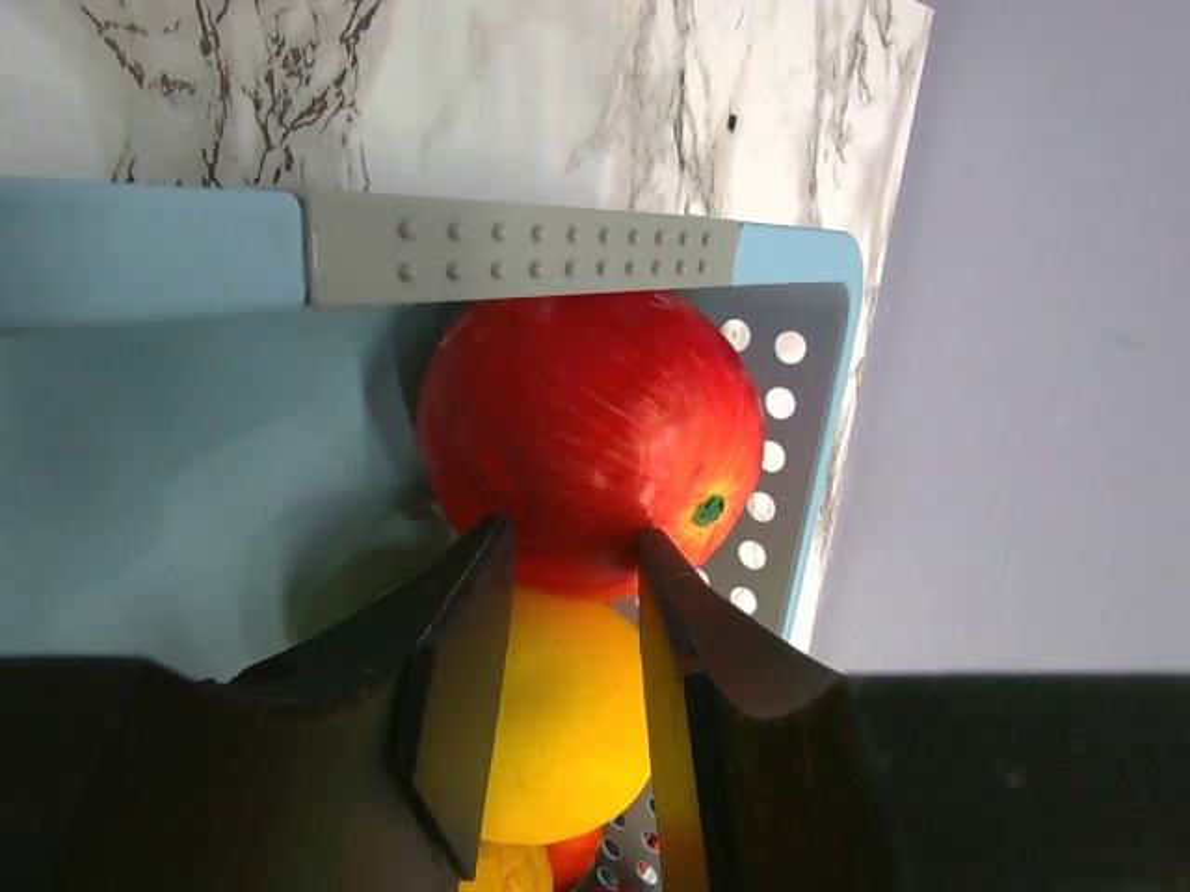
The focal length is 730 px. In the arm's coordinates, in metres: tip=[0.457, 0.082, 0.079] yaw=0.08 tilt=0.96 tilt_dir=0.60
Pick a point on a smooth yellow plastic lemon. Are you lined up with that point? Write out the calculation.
Smooth yellow plastic lemon: pixel (571, 734)
Where the gripper would land, going straight down: (568, 546)
Offset right in the picture ≈ -0.008 m
Offset up in the picture ≈ -0.041 m
Picture right, in the arm's axes = (cos(yaw), sin(yaw)) = (cos(0.08), sin(0.08)) = (0.997, 0.080)
Picture up, in the arm's axes = (-sin(yaw), cos(yaw)) = (-0.080, 0.997)
Move = offset right × picture right + offset up × picture up = -0.008 × (0.997, 0.080) + (-0.041) × (-0.080, 0.997) = (-0.005, -0.042) m
Target = tip + move = (0.457, 0.082) + (-0.005, -0.042) = (0.452, 0.040) m
Length of the move = √((-0.005)² + (-0.042)²) = 0.042 m
Lined up (within 0.02 m)? 0.042 ≥ 0.02, so no
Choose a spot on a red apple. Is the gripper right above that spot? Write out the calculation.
Red apple: pixel (592, 419)
Where the gripper would land, going straight down: (568, 546)
Offset right in the picture ≈ 0.003 m
Offset up in the picture ≈ 0.028 m
Picture right, in the arm's axes = (cos(yaw), sin(yaw)) = (cos(0.08), sin(0.08)) = (0.997, 0.080)
Picture up, in the arm's axes = (-sin(yaw), cos(yaw)) = (-0.080, 0.997)
Move = offset right × picture right + offset up × picture up = 0.003 × (0.997, 0.080) + 0.028 × (-0.080, 0.997) = (0.001, 0.028) m
Target = tip + move = (0.457, 0.082) + (0.001, 0.028) = (0.458, 0.110) m
Length of the move = √(0.001² + 0.028²) = 0.028 m
Lined up (within 0.02 m)? 0.028 ≥ 0.02, so no
